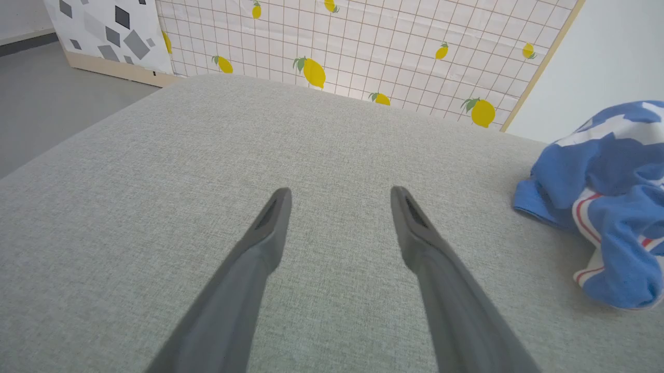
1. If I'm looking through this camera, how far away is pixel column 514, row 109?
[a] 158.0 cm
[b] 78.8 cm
b
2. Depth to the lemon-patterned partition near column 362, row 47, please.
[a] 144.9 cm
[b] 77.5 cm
b
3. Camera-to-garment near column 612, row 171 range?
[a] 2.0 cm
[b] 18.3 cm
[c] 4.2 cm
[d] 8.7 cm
b
